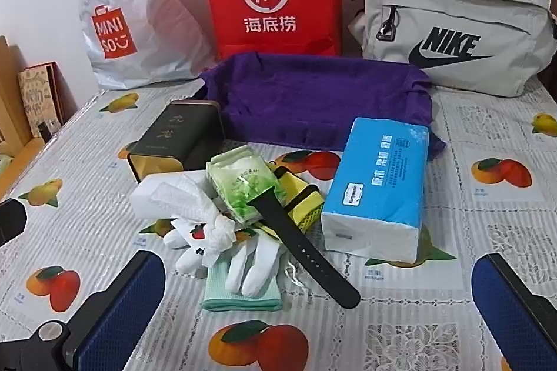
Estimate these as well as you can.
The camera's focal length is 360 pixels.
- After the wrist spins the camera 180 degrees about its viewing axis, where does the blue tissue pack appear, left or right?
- left
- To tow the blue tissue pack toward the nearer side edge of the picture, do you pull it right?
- yes
